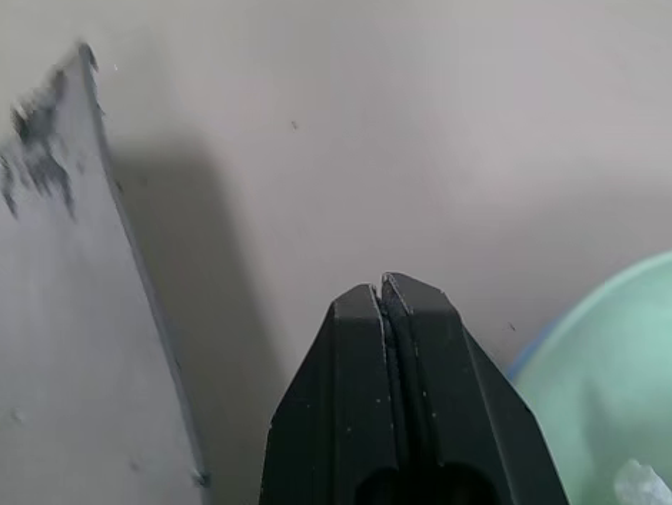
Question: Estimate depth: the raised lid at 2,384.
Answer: Looks like 11.6 cm.

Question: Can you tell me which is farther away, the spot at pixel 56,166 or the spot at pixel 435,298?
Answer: The spot at pixel 56,166 lies farther out.

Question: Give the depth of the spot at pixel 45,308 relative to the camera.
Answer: Its depth is about 12.1 cm.

